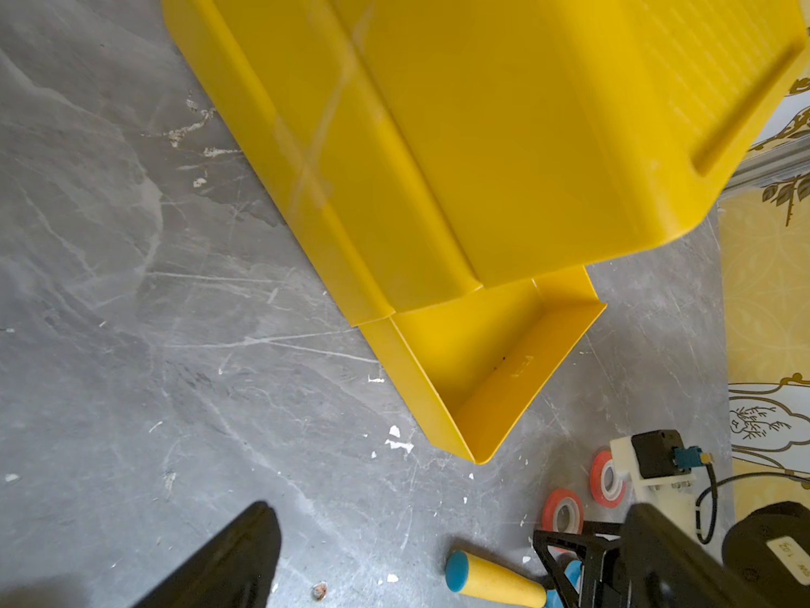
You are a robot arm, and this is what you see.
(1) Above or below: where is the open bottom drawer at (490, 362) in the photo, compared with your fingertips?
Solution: Above.
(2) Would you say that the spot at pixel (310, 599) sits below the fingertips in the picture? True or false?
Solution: True.
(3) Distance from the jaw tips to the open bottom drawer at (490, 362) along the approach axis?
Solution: 218 mm.
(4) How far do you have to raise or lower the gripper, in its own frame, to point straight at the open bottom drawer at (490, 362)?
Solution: Down by 97 mm.
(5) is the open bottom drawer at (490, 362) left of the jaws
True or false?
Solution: False
